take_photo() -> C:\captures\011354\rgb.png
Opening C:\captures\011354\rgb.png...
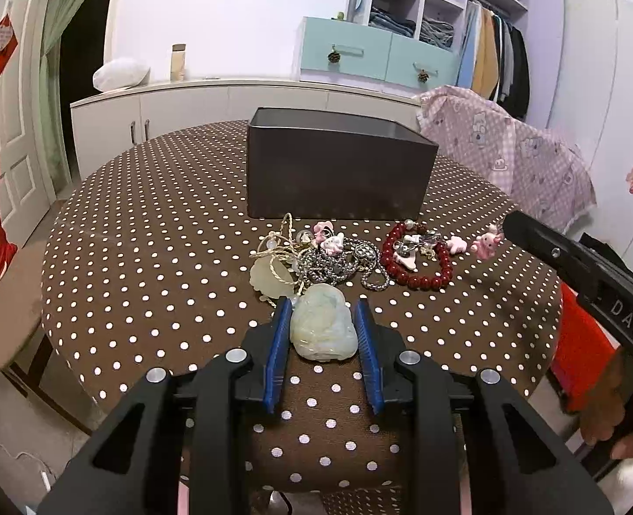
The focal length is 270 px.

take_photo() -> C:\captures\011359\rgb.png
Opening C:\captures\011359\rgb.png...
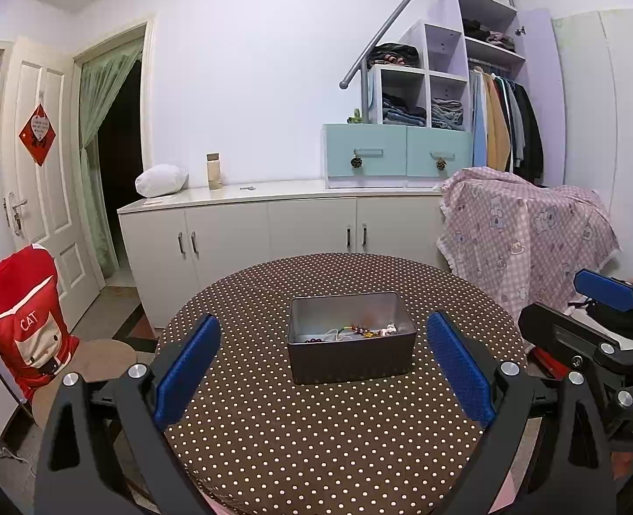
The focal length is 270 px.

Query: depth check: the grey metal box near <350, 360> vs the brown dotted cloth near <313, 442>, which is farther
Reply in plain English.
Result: The more distant is the grey metal box.
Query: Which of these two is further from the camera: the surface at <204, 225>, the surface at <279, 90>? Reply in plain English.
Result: That would be the surface at <279, 90>.
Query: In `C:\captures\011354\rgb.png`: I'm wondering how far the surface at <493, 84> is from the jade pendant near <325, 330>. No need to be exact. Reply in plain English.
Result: Around 143 cm.
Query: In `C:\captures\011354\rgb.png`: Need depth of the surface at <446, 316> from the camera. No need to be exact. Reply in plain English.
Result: Its depth is about 14 cm.
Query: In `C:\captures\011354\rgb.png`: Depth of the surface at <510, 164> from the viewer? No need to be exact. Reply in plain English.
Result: 64 cm or so.
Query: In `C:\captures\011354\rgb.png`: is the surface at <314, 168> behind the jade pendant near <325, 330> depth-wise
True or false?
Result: True
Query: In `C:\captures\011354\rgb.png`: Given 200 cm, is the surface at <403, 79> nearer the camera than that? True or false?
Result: True
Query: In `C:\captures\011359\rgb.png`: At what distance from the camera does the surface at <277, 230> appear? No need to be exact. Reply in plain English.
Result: It's about 113 cm away.
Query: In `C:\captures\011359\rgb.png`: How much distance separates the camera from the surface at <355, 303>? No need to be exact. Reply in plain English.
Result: It's 36 cm away.
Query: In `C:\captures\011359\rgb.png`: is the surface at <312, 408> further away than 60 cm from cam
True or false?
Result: False
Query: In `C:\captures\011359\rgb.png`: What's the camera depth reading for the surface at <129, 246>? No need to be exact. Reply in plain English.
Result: 112 cm from the camera.
